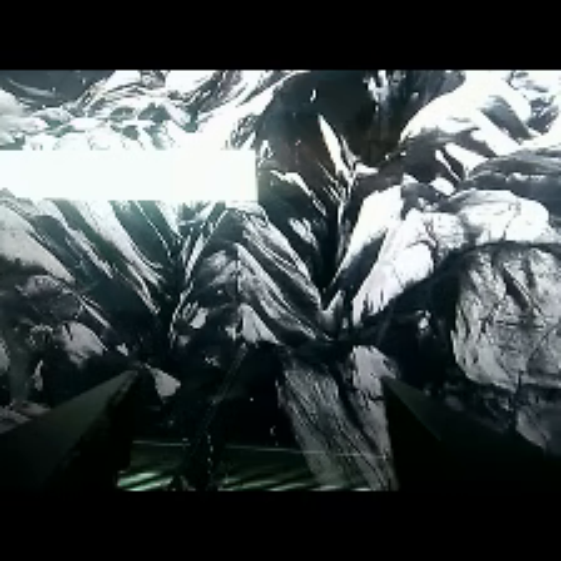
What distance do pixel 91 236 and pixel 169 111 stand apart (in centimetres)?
8.9

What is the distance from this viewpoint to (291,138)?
290mm

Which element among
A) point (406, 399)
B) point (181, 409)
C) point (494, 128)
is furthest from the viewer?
point (181, 409)

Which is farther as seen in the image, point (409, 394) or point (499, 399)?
point (499, 399)

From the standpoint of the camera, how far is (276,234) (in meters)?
0.31

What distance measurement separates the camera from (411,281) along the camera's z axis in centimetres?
30.7

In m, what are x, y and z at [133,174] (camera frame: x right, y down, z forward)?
(-0.061, -0.076, 0.317)

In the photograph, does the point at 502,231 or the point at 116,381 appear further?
the point at 502,231

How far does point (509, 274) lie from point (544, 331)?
1.48 inches

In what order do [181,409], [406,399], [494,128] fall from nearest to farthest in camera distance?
[406,399] → [494,128] → [181,409]

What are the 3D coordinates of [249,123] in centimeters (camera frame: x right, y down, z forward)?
(0.2, -9.5, 29.1)

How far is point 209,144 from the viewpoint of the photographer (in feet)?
0.98

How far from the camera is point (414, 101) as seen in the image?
0.887ft

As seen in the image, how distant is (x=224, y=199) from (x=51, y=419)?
207 mm

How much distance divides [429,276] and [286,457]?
0.15 meters

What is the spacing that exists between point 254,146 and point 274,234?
47 millimetres

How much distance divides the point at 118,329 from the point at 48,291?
0.05 m

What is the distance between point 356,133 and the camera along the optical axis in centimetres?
28.2

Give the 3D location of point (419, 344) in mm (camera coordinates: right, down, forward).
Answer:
(97, 18, 319)

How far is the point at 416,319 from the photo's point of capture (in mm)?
314

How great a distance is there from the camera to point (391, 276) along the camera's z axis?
1.011 ft

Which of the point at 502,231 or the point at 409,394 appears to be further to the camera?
the point at 502,231

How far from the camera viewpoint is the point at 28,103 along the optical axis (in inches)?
12.23
